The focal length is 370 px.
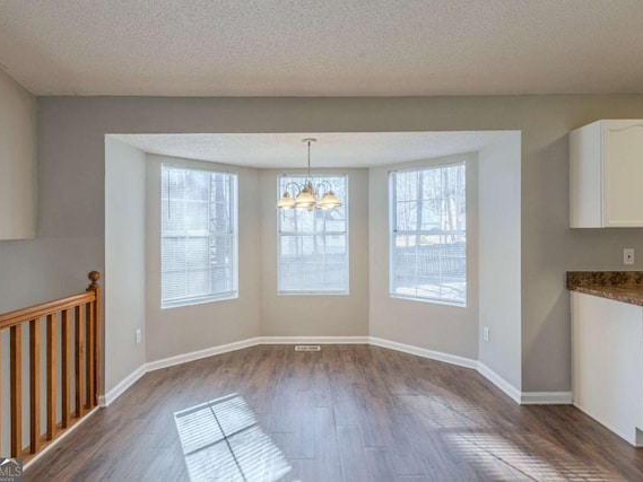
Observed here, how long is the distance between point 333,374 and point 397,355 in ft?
3.23

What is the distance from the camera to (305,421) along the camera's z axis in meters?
2.75

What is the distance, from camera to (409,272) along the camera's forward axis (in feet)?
14.8

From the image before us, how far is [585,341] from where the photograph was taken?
2963mm

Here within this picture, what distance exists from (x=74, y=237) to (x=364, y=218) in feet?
10.3

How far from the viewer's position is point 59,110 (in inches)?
120

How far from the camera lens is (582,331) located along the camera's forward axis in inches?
118

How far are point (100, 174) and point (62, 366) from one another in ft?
4.97

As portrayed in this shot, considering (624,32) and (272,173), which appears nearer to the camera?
(624,32)

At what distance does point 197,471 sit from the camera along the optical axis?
85.9 inches

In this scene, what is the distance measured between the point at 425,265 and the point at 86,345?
346 cm

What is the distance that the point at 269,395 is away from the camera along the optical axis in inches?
126

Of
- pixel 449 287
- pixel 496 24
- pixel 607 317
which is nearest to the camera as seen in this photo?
pixel 496 24

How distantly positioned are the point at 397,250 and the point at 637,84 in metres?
2.61

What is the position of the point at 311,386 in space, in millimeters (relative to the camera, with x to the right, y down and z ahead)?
(-94, 1319, 3384)

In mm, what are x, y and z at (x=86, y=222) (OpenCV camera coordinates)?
(-1945, -150, 3042)

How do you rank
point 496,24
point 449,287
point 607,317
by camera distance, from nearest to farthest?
point 496,24 < point 607,317 < point 449,287

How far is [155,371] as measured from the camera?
3.77 meters

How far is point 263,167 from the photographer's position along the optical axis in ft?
15.4

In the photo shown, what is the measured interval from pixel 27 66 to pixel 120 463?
8.96 ft

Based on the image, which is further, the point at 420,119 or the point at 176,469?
the point at 420,119

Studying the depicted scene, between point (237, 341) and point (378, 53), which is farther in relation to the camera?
point (237, 341)

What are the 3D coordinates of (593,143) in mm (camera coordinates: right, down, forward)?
(2056, -735, 2881)
